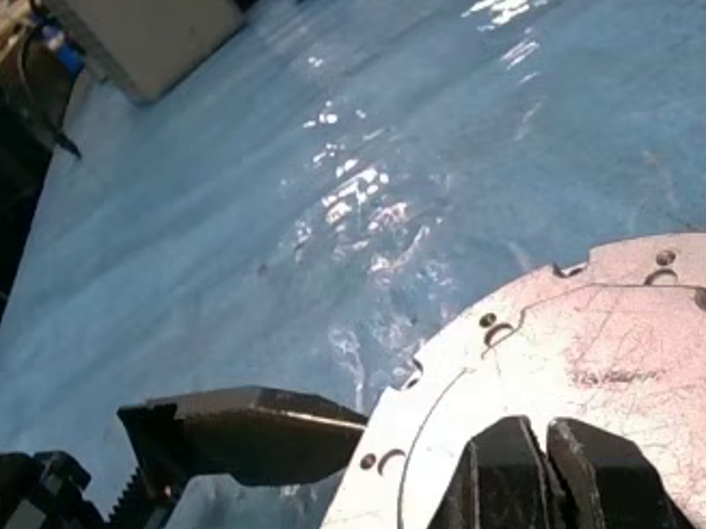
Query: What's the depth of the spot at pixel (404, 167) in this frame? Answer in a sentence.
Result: I'd estimate 36.0 centimetres.
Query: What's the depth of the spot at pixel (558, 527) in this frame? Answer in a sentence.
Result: I'd estimate 7.3 centimetres.
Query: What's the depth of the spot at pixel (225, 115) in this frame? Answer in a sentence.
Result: I'd estimate 58.5 centimetres.
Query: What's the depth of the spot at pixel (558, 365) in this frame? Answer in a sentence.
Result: I'd estimate 11.6 centimetres.
